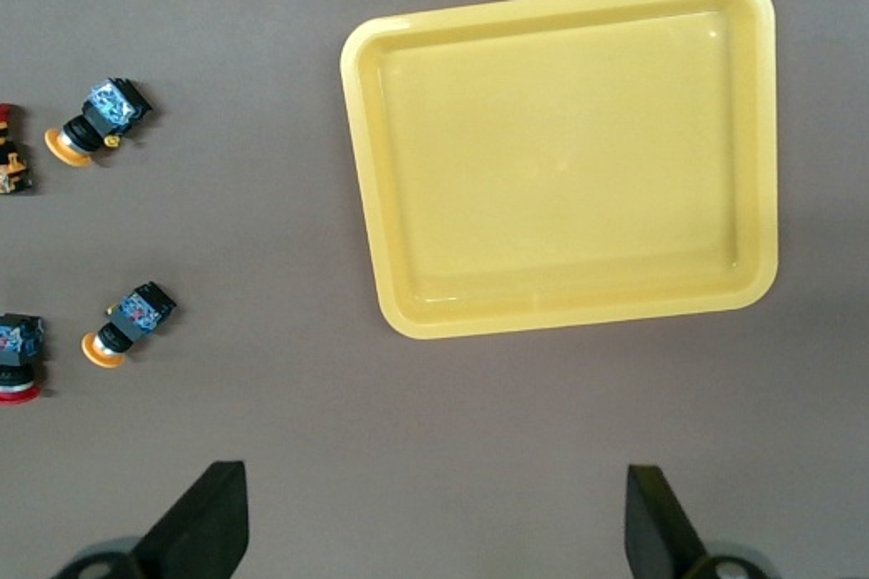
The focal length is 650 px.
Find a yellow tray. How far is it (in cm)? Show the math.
Position in the image: (566, 152)
Endpoints: (360, 182), (774, 136)
Apparent size = sqrt((774 - 360)^2 + (182 - 136)^2) = 417 px
True size ≈ 33.3 cm
Distance = focal length * true size / apparent size = 650 * 33.3 / 417 = 51.9 cm
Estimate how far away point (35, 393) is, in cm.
59.8
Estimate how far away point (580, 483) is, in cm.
61.5
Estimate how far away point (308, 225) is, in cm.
56.6
